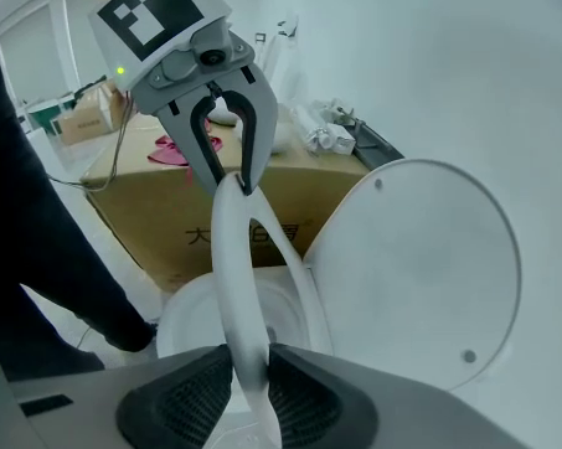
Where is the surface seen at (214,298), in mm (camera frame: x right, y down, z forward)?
(-174, 194, 446)

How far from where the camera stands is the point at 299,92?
1.064 metres

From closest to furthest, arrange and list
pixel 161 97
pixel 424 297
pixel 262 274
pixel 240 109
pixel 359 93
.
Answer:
1. pixel 161 97
2. pixel 240 109
3. pixel 424 297
4. pixel 262 274
5. pixel 359 93

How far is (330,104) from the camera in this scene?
2.132ft

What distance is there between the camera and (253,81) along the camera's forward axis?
14.2cm

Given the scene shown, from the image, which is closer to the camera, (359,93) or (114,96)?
(359,93)

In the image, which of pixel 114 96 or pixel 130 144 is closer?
pixel 130 144

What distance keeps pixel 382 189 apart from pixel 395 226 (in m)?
0.061

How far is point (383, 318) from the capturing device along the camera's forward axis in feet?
0.880

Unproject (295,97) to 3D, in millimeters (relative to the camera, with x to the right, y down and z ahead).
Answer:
(113, -811, 1107)

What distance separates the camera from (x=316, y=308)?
1.353 ft

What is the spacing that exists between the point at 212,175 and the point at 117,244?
1.034 m

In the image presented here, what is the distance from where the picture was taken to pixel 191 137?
143 mm

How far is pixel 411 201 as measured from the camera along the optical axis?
0.248 metres

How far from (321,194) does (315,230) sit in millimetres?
141

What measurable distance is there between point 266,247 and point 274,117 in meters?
0.461

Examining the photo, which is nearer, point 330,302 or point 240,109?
point 240,109

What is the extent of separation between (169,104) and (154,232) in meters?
0.393

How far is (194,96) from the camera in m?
0.133

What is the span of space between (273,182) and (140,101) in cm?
31.3

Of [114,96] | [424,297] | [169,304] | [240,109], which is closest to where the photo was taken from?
[240,109]

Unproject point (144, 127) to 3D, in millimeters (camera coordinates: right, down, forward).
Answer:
(-396, -309, 450)

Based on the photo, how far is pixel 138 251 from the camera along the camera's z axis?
1.489ft
